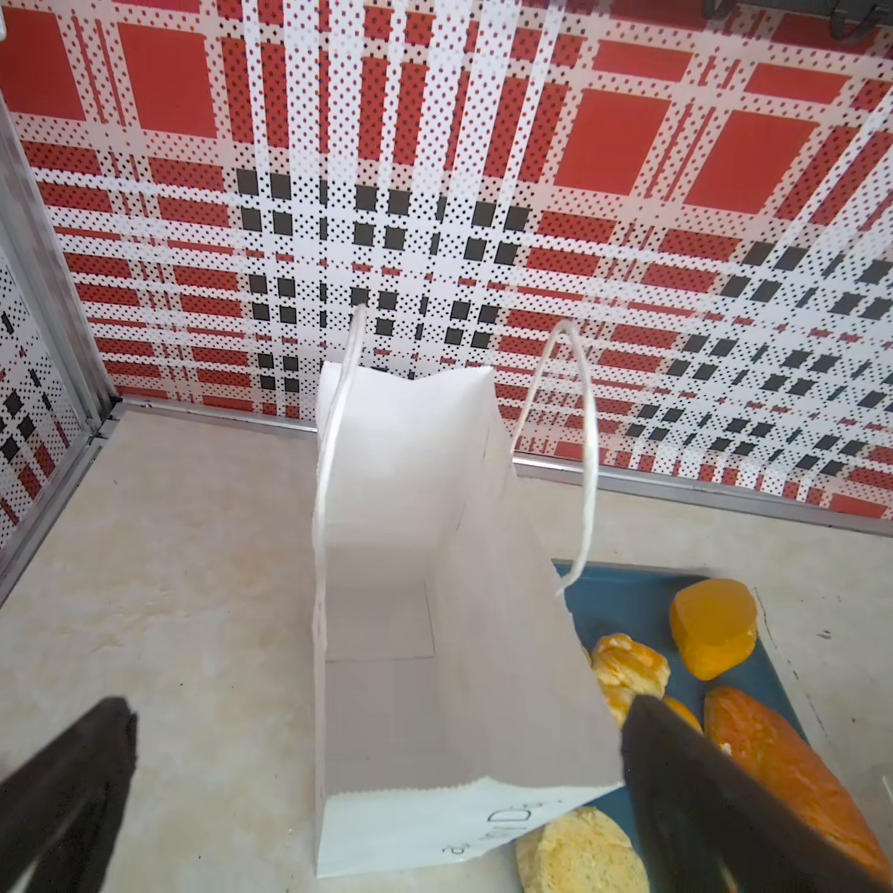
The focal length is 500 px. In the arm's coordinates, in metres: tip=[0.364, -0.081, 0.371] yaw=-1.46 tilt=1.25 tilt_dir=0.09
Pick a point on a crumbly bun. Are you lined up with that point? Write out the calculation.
Crumbly bun: at (580, 854)
Where the gripper would land if lowered vertically: below the picture
Gap right in the picture ≈ 0.166 m
Gap up in the picture ≈ 0.024 m
Picture right, in the arm's axes = (cos(yaw), sin(yaw)) = (cos(-1.46), sin(-1.46)) = (0.111, -0.994)
Picture up, in the arm's axes = (-sin(yaw), cos(yaw)) = (0.994, 0.111)
Move = gap right · picture right + gap up · picture up = 0.166 · (0.111, -0.994) + 0.024 · (0.994, 0.111) = (0.042, -0.162) m
Goal = tip + move = (0.364, -0.081) + (0.042, -0.162) = (0.406, -0.243) m
Distance to move = √(0.042² + (-0.162)²) = 0.167 m
Lined up (within 0.02 m)? 0.167 ≥ 0.02, so no
